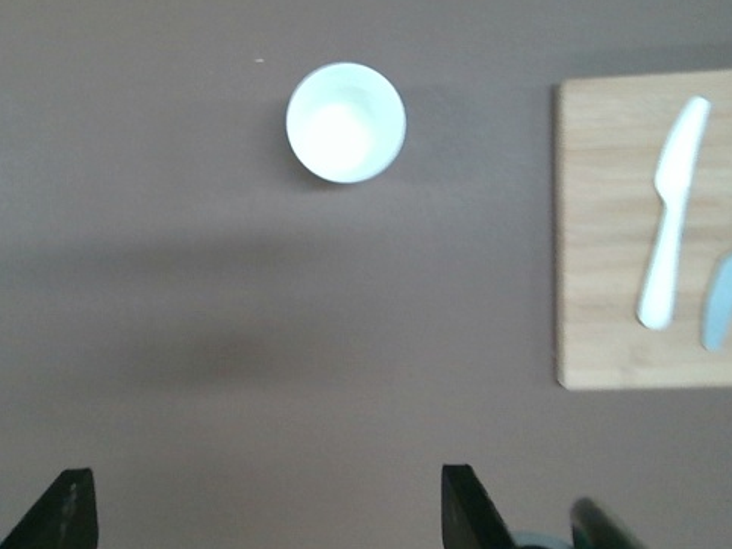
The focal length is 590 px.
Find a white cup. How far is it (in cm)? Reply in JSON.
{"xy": [344, 114], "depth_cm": 42.9}
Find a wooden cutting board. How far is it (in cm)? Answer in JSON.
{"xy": [614, 119], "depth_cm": 43.9}
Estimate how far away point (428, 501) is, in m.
0.494
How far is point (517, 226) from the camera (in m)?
0.466
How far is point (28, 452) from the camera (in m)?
0.512
